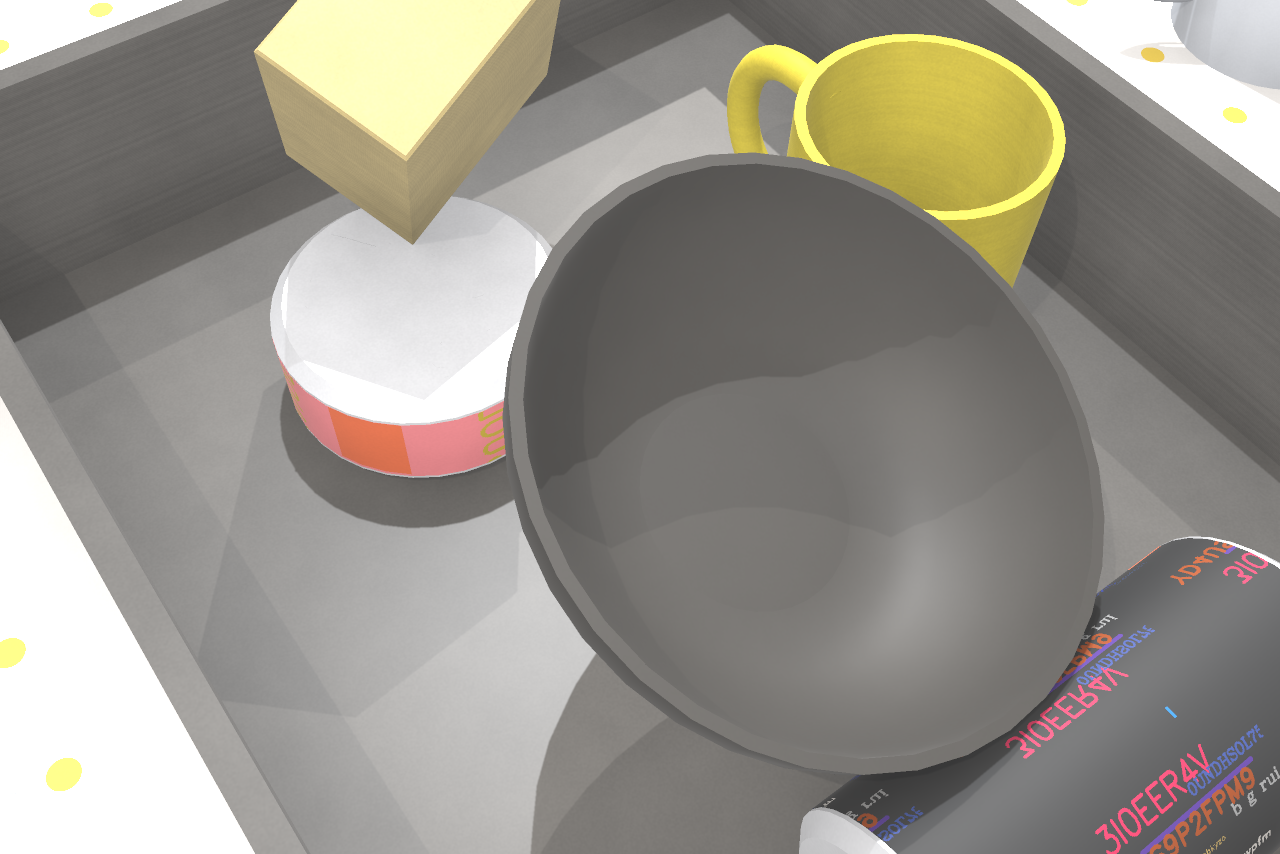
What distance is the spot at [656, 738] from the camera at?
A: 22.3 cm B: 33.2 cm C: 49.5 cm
B

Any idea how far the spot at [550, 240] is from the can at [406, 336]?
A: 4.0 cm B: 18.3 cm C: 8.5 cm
C

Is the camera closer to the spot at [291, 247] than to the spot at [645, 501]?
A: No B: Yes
A

